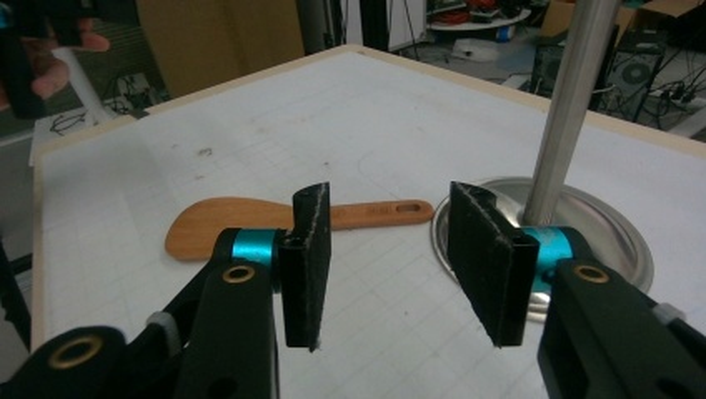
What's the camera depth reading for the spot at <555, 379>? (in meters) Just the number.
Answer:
0.064
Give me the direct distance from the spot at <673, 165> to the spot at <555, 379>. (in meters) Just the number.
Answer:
0.360
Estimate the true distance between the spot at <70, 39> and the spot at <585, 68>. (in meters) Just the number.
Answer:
0.397
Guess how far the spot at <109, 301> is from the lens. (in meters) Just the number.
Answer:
0.264
